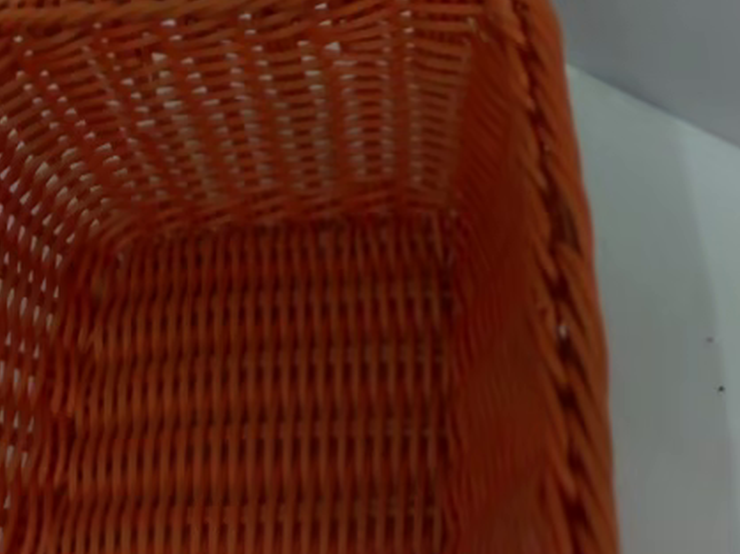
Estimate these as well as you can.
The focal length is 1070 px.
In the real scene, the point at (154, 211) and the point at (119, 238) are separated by seventeen millimetres, point to point.
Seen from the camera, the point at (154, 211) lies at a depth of three hundred seventy millimetres.
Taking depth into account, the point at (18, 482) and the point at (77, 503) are nineteen millimetres apart.
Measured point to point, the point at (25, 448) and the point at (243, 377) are seventy-two millimetres apart.
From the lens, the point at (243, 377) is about three hundred forty-eight millimetres away.
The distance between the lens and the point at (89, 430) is three hundred forty-seven millimetres.
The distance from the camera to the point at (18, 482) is three hundred thirty-six millimetres.
